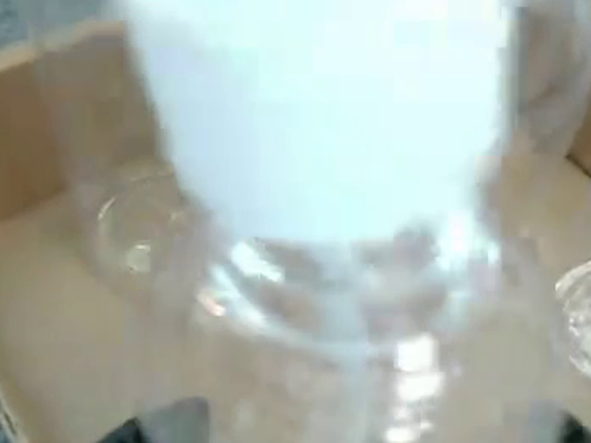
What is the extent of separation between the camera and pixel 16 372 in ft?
0.53

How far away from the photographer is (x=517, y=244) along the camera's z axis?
0.19 m

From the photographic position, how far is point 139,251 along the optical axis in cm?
18.0

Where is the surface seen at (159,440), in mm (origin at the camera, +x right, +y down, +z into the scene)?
(-19, 30, 102)

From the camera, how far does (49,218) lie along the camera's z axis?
0.19 m

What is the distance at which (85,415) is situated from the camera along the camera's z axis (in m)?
0.15

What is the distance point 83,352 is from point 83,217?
3.7 cm

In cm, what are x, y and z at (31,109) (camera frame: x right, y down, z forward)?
(-5.8, -2.5, 16.8)

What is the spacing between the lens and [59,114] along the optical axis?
0.17 meters

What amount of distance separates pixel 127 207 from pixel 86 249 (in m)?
0.01

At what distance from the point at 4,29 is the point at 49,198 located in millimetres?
74

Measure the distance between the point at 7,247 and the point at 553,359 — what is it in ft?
0.42

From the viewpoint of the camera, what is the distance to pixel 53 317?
169 millimetres

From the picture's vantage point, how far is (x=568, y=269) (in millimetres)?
183

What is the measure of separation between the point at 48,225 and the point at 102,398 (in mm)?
49

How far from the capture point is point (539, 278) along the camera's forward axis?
180 mm

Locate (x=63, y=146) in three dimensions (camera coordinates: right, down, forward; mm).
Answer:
(-54, -18, 179)
